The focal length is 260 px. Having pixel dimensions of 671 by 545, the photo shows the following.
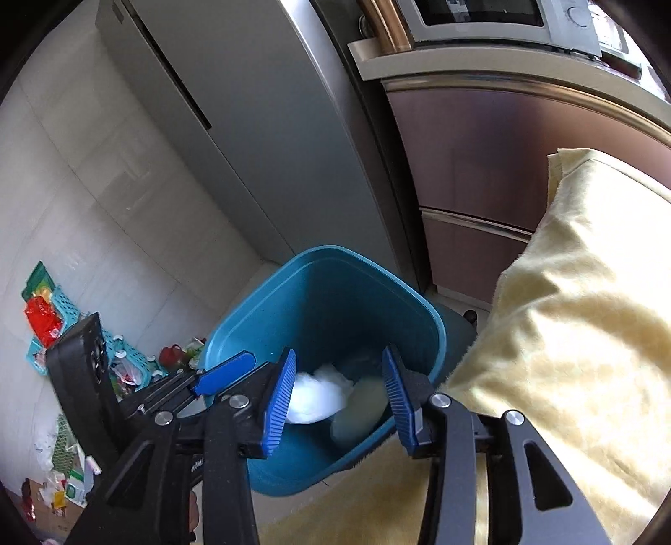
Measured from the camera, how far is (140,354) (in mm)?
971

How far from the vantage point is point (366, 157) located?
459mm

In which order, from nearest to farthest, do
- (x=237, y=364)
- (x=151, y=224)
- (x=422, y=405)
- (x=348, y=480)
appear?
1. (x=422, y=405)
2. (x=348, y=480)
3. (x=237, y=364)
4. (x=151, y=224)

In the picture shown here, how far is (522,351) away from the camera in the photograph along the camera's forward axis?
8.7 cm

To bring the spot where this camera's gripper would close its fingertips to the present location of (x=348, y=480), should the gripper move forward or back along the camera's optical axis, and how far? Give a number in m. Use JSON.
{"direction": "back", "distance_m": 0.024}

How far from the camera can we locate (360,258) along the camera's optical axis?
0.749ft

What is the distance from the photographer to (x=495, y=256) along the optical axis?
0.538 m

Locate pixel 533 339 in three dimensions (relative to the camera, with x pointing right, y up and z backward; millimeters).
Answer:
(85, -21, -87)

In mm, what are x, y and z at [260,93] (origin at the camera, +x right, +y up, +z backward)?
(-163, 414, -405)

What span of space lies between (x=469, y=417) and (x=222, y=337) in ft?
0.799

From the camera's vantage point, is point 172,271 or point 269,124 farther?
point 172,271

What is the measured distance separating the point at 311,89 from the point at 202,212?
0.973 meters

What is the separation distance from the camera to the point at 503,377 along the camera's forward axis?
0.280ft

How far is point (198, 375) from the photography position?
17.8cm

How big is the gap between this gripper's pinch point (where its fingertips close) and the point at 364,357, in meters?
0.198

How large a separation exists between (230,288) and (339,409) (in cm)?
126.5

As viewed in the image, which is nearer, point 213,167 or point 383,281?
point 383,281

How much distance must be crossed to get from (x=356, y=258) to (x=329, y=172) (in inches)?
14.87

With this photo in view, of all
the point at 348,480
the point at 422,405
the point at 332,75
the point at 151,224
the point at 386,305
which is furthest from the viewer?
the point at 151,224

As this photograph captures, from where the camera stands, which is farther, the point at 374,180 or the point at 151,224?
the point at 151,224

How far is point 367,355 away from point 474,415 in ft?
0.813

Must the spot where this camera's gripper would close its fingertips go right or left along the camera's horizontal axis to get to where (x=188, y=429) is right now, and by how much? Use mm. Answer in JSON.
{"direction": "left", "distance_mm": 51}

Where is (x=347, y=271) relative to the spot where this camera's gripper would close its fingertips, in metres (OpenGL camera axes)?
(0.008, 0.055, -0.125)

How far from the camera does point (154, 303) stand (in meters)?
1.053

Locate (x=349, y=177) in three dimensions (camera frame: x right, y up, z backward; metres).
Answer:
(0.025, 0.239, -0.511)

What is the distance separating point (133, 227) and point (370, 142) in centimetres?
106.6

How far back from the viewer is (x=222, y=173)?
0.813m
